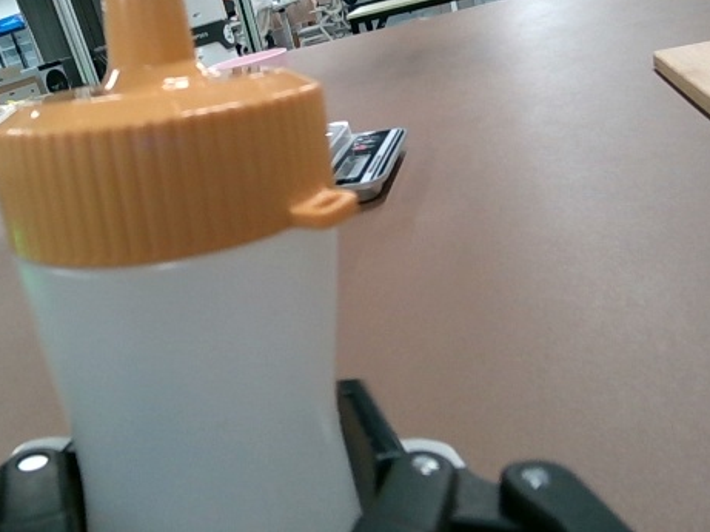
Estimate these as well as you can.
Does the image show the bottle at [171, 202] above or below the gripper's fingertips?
above

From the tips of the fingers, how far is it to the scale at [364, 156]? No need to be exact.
37 cm

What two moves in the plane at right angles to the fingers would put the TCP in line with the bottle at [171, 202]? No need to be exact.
left 1 cm and up 7 cm

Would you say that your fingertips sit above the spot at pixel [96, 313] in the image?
no

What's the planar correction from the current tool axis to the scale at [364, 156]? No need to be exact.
right 8 cm and up 5 cm

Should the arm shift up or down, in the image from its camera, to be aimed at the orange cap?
up

